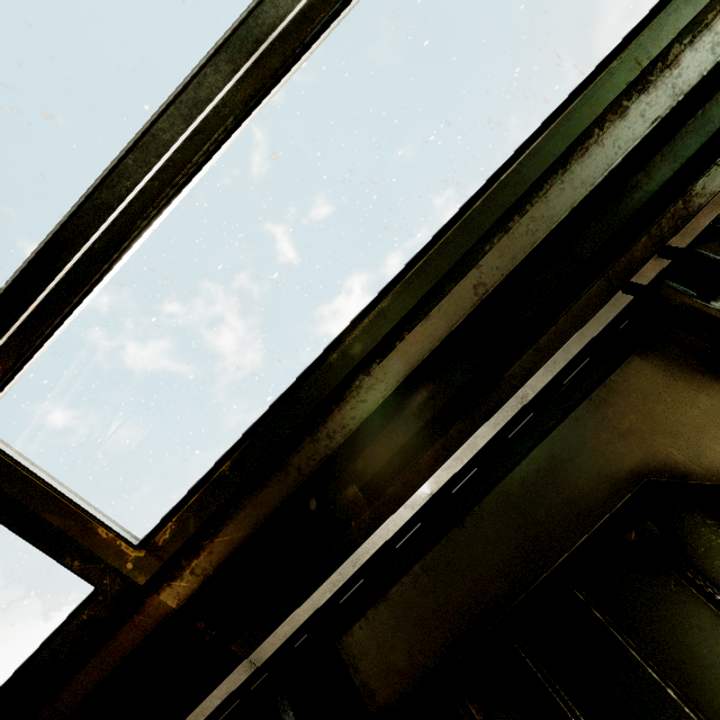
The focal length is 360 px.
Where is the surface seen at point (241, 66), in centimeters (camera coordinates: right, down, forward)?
(-30, -75, 92)

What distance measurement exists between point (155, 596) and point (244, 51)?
1.60 m

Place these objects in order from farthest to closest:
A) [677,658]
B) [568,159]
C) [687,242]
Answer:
1. [687,242]
2. [568,159]
3. [677,658]

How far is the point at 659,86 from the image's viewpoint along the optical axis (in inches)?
40.6

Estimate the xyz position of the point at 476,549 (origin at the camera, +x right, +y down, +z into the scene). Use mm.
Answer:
(353, 574, 1091)

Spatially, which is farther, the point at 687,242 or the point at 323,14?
the point at 687,242

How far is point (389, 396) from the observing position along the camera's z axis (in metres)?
1.11

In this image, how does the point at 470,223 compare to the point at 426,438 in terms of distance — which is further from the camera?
the point at 426,438

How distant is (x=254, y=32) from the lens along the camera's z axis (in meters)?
0.90

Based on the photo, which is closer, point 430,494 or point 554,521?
point 554,521

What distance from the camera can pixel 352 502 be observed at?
116 cm

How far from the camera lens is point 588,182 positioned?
1058mm

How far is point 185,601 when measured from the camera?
3.81 feet

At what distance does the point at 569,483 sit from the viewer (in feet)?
3.43

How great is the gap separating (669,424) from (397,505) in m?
0.81

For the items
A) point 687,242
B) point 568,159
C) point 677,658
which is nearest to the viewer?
point 677,658

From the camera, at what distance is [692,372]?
1.01 metres

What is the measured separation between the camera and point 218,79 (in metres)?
0.91

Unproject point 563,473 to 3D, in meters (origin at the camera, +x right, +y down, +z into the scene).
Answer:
(0.60, 0.33, 1.06)

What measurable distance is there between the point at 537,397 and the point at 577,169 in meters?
0.69

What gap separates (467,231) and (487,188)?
0.13 metres

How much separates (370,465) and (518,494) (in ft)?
1.49

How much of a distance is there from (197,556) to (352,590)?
518 millimetres
